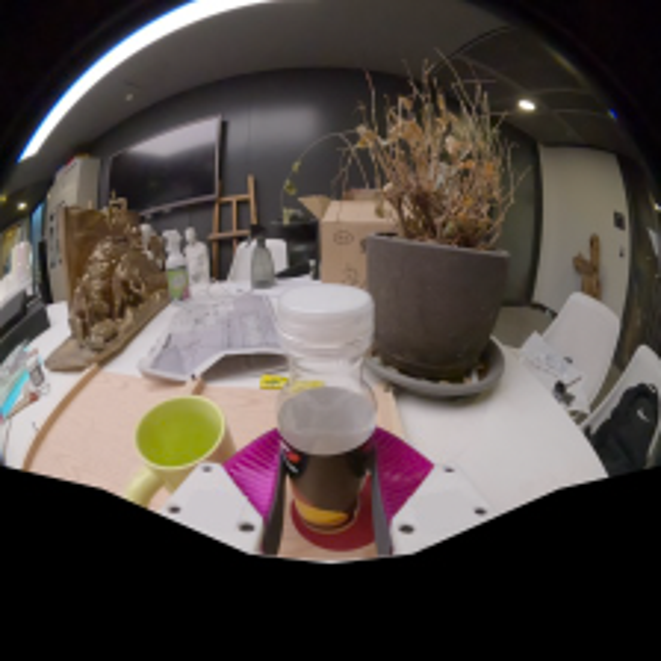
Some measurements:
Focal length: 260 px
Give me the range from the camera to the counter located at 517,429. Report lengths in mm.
Roughly 257 mm
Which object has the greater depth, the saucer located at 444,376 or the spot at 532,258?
The spot at 532,258
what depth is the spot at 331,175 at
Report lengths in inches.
Roughly 80.6 in
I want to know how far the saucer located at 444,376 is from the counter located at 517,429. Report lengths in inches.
Roughly 5.5 in
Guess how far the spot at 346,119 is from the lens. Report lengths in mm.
Roughly 1808 mm
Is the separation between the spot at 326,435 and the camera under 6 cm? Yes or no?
No
